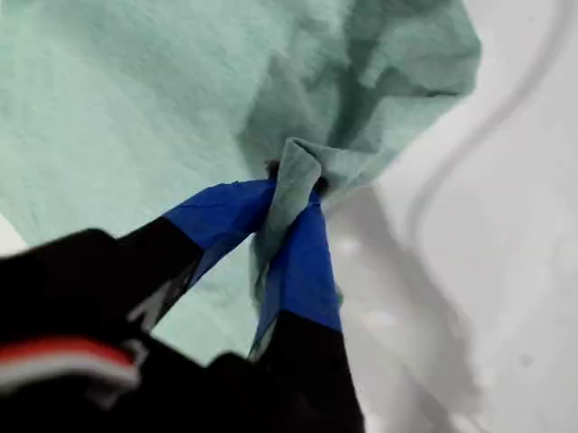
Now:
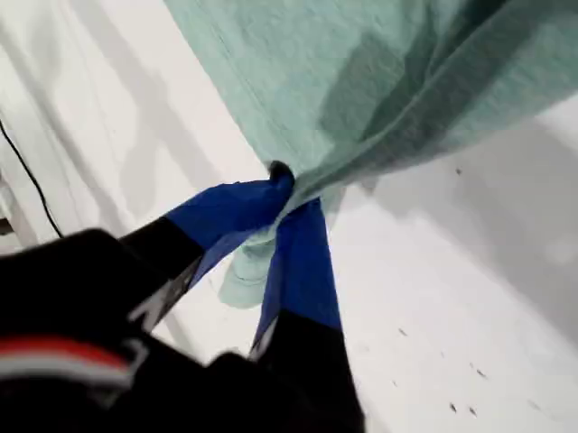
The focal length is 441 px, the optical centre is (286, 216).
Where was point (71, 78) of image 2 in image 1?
out of view
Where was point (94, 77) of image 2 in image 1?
out of view
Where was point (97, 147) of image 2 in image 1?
out of view
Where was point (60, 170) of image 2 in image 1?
out of view
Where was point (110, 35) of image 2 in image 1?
out of view
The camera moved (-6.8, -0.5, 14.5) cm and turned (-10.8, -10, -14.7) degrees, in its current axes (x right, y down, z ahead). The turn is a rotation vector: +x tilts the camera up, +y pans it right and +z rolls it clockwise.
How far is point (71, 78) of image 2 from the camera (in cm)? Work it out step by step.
In image 1: out of view, so can't triangulate
Depth ~ 36.3 cm
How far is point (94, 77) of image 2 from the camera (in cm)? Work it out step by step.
In image 1: out of view, so can't triangulate
Depth ~ 33.6 cm
